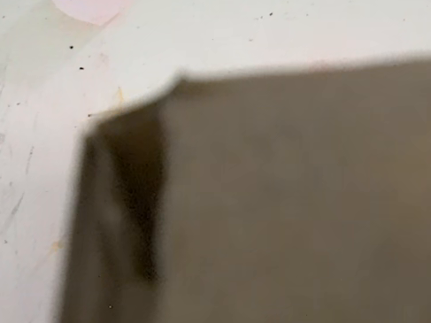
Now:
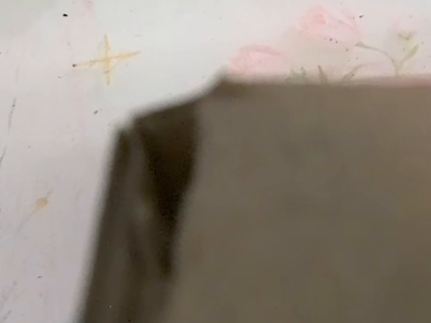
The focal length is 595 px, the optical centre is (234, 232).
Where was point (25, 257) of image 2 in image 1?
[39, 298]
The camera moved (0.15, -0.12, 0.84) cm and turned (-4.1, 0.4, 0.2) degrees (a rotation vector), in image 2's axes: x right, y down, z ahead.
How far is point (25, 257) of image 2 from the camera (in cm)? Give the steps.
Match in image 1: (39, 298)
Lens distortion: small, but non-square pixels can throw off triangulation
Depth by eye ~ 22.3 cm
